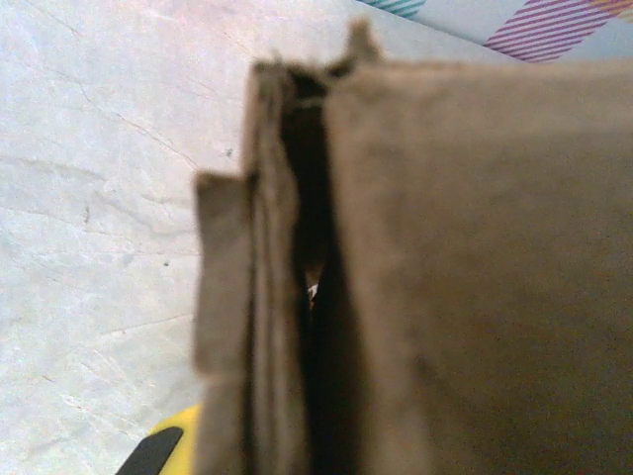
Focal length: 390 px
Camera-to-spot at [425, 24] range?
about 40.5cm
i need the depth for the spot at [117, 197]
about 28.0cm
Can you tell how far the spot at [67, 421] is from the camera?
about 24.6cm
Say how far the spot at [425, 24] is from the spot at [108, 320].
about 40.8cm
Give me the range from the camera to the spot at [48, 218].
about 26.4cm
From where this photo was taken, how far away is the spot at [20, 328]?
about 24.8cm
